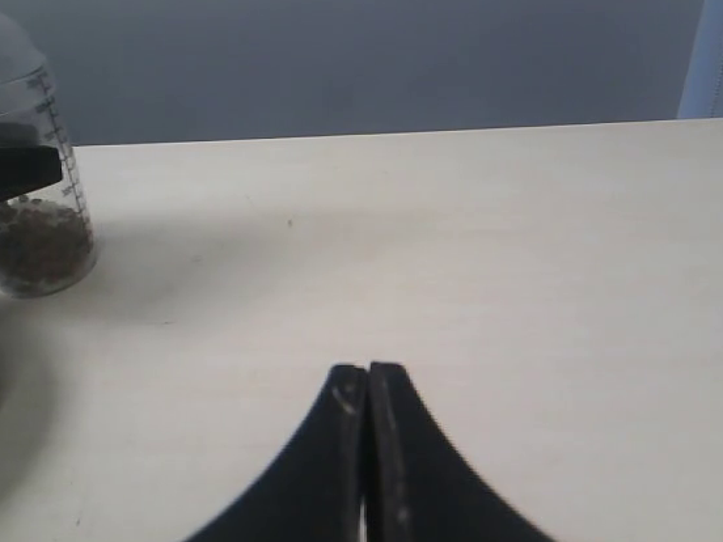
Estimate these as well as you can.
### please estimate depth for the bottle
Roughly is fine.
41 cm

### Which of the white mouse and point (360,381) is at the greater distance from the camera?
no white mouse in this image

